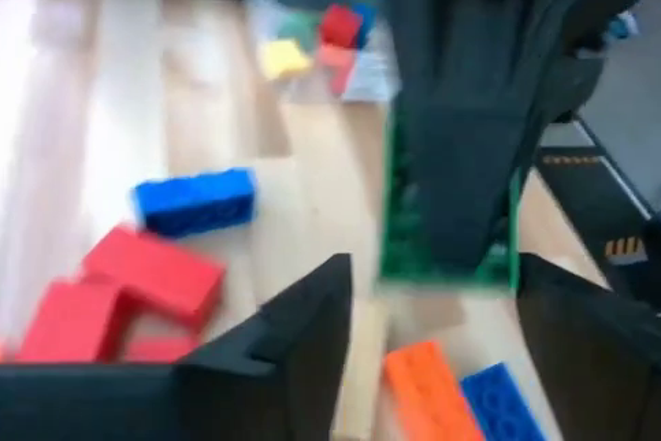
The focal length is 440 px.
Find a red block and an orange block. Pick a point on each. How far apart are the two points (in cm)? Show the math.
Red block: at (170, 277), depth ≈ 21.8 cm
Orange block: at (437, 418), depth ≈ 22.7 cm
Gap across the image ≈ 15.2 cm
Depth gap = 22.7 - 21.8 = 0.9 cm
Straight-line distance = √(gap across the image² + depth gap²) = √(15.2² + 0.9²) = 15.2 cm
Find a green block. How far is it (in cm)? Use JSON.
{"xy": [409, 267], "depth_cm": 10.3}
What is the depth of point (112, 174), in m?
0.277
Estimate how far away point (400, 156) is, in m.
0.111
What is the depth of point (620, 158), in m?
2.064
